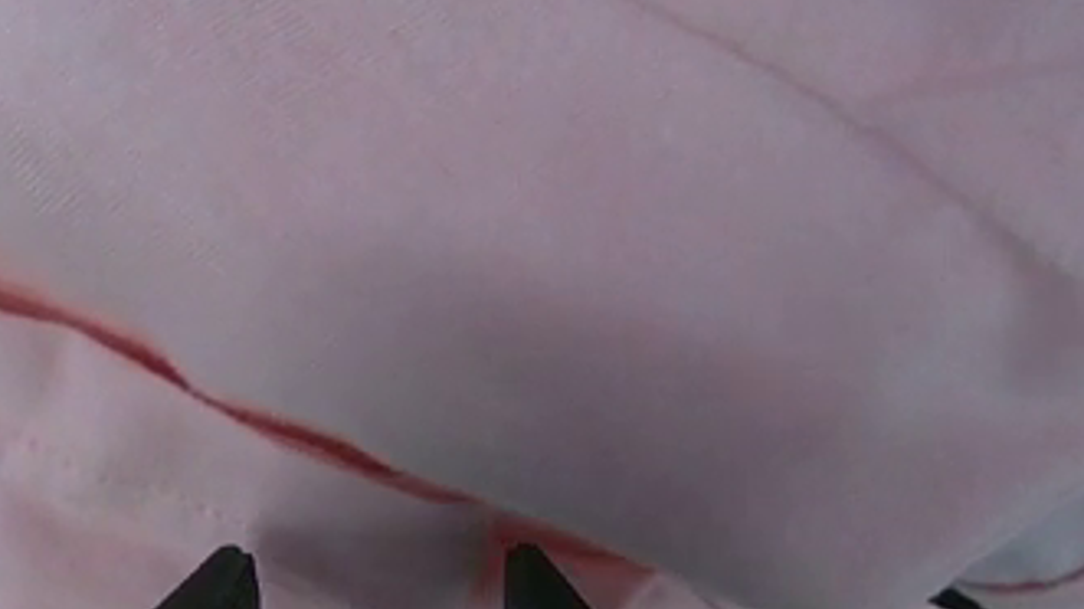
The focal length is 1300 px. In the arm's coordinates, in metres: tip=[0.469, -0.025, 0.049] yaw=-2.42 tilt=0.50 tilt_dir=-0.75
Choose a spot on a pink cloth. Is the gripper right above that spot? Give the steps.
Pink cloth: pixel (803, 112)
Where the gripper would land: (379, 563)
Gap right in the picture ≈ 0.036 m
Gap up in the picture ≈ 0.058 m
Picture right, in the arm's axes = (cos(yaw), sin(yaw)) = (cos(-2.42), sin(-2.42)) = (-0.751, -0.661)
Picture up, in the arm's axes = (-sin(yaw), cos(yaw)) = (0.661, -0.751)
Move = gap right · picture right + gap up · picture up = 0.036 · (-0.751, -0.661) + 0.058 · (0.661, -0.751) = (0.011, -0.067) m
Goal = tip + move = (0.469, -0.025) + (0.011, -0.067) = (0.480, -0.092) m
Length of the move = √(0.011² + (-0.067)²) = 0.068 m
Lined up (within 0.02 m)? 0.068 ≥ 0.02, so no
